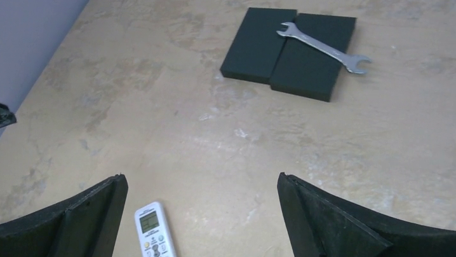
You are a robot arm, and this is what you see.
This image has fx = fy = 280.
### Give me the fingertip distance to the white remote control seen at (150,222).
0.325m

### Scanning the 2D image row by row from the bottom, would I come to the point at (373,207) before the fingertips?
yes

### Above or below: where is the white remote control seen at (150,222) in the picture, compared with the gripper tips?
below

